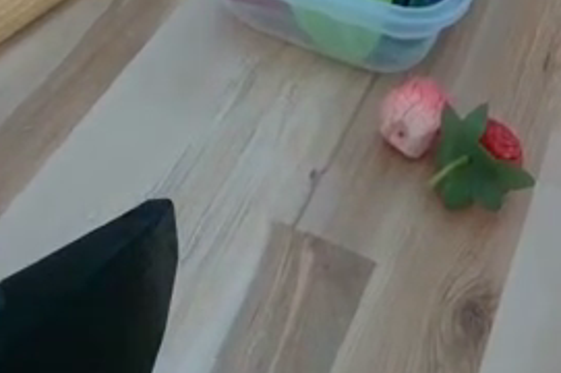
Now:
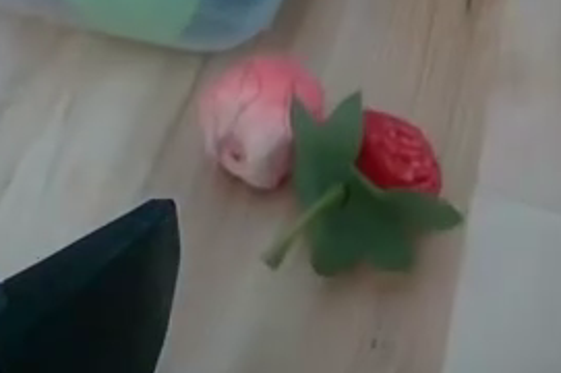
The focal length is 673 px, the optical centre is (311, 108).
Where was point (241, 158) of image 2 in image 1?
[404, 136]
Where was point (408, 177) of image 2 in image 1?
[507, 155]
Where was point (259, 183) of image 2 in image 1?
[410, 153]
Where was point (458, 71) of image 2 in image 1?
[534, 107]
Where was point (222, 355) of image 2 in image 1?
[382, 244]
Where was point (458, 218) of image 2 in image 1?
[531, 183]
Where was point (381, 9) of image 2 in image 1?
[488, 62]
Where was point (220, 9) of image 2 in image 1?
[400, 47]
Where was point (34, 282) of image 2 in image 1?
on the gripper
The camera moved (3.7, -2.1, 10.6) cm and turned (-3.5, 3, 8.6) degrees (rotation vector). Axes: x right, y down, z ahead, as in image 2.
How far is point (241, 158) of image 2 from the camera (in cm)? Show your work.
Same point in image 1: (404, 136)
Lens distortion: small
With the camera's turn undone = (404, 136) rotated by (3.5, -3, -8.6) degrees = (368, 83)
Parallax in x = 368 - 241 = 127 px
Pixels from centre = 368 - 311 = 57 px
Depth = (focal length × move right - pixels from centre × move ahead) / parallax = (673 × 3.7 - 57 × 10.6) / 127 = (2490.1 - 604.2) / 127 = 1885.9 / 127 = 14.8 cm
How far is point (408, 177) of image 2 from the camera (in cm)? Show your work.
Same point in image 1: (507, 155)
Lens distortion: small
With the camera's turn undone = (507, 155) rotated by (3.5, -3, -8.6) degrees = (471, 87)
Parallax in y = 87 - 177 = -90 px
Pixels from centre = 87 - 108 = -21 px
Depth = (focal length × move down - pixels from centre × move ahead) / parallax = (673 × (-2.1) - (-21) × 10.6) / (-90) = (-1413.3 - (-222.6)) / (-90) = -1190.7 / (-90) = 13.2 cm
